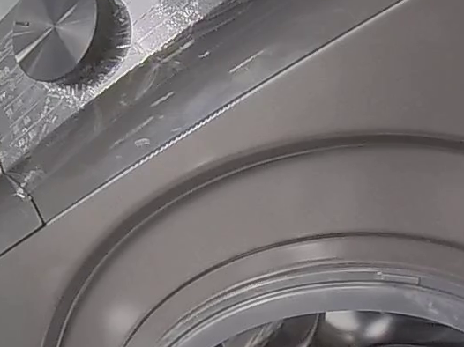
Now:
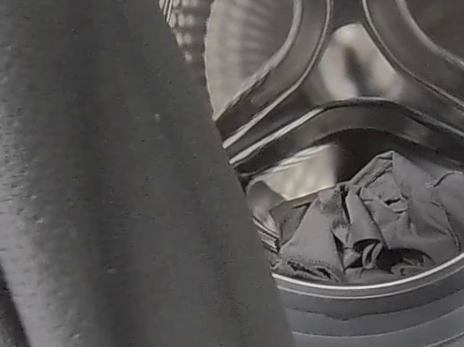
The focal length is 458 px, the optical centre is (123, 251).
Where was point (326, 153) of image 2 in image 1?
out of view
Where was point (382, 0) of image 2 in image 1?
hidden
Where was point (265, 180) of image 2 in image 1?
out of view
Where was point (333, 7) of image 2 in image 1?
hidden
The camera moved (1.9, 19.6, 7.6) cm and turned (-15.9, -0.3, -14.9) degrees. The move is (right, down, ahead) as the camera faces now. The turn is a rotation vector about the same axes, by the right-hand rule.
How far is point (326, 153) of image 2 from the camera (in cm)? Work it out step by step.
Match in image 1: out of view, so can't triangulate
Depth by eye ≈ 49.9 cm
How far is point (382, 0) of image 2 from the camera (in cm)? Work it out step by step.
Match in image 1: hidden, so can't triangulate
Depth by eye ≈ 38.9 cm
